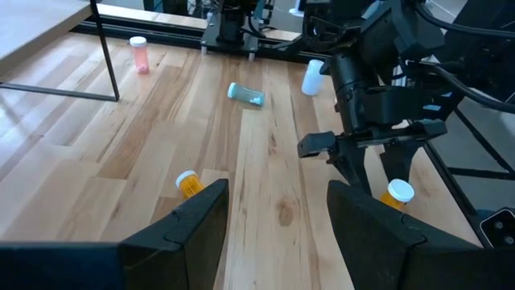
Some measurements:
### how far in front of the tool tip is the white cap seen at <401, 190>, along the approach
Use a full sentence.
The axial distance from the jaws to the white cap seen at <401, 190> is 15.5 cm.

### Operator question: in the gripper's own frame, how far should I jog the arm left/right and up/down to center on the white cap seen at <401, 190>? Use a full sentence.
The sideways and vertical offset from the gripper's axis to the white cap seen at <401, 190> is 14.5 cm right and 8.6 cm down.

